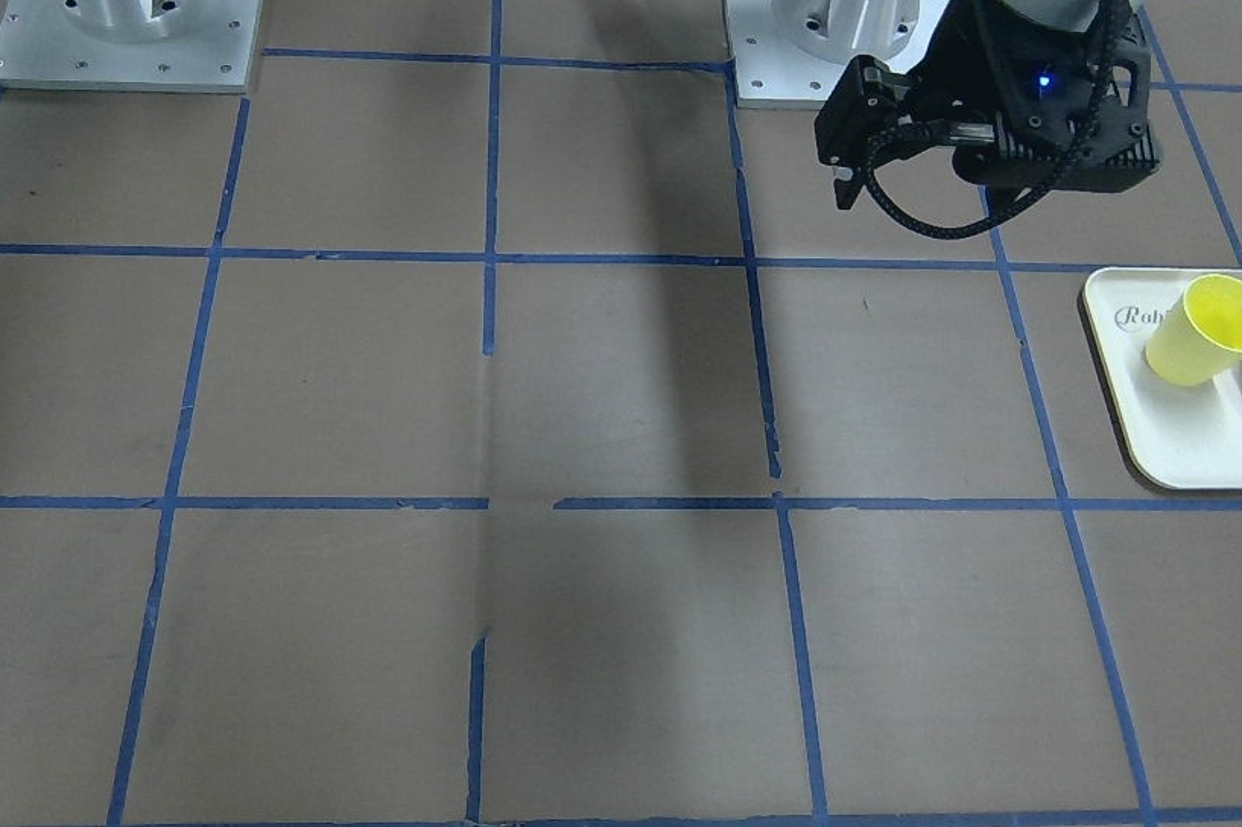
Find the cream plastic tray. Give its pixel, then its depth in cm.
(1203, 435), 91.0 cm
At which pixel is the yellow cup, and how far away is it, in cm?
(1219, 320), 92.2 cm
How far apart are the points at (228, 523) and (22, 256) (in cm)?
33.1
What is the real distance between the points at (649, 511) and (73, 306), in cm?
53.0
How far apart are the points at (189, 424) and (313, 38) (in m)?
0.45
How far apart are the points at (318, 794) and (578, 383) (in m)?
0.38
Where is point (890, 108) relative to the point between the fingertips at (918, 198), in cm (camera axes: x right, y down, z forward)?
-4.3, -3.4, -8.5
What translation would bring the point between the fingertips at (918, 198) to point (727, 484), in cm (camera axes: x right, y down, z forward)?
-7.8, 20.1, 24.0
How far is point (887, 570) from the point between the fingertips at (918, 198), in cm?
34.1
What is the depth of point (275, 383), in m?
0.90
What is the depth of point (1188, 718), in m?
0.80
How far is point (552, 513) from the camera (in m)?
0.85
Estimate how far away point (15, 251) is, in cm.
94.7
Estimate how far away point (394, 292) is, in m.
0.95
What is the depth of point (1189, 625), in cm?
82.9
